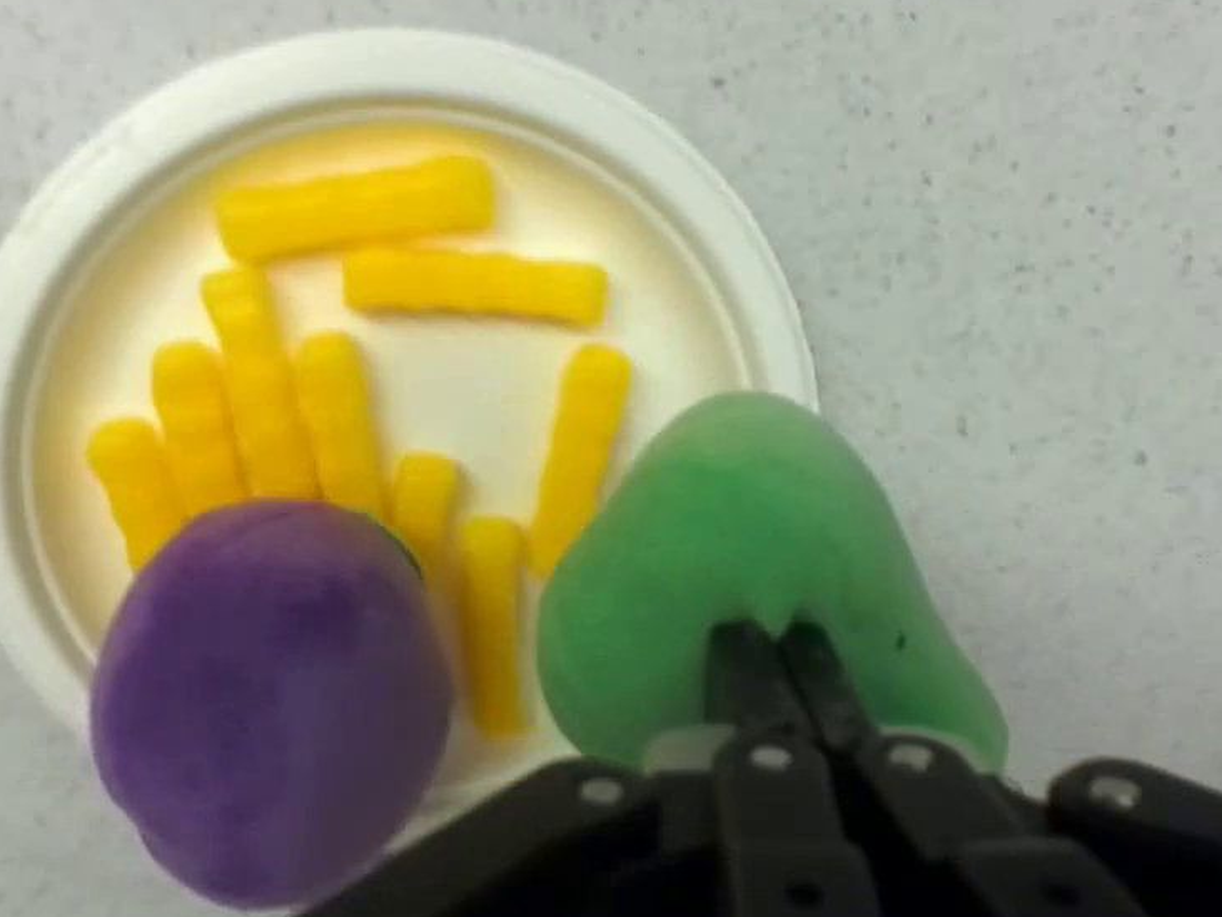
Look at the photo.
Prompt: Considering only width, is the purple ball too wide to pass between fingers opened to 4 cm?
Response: yes

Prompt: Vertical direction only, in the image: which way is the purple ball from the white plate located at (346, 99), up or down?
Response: down

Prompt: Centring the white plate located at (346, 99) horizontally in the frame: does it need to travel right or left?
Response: right

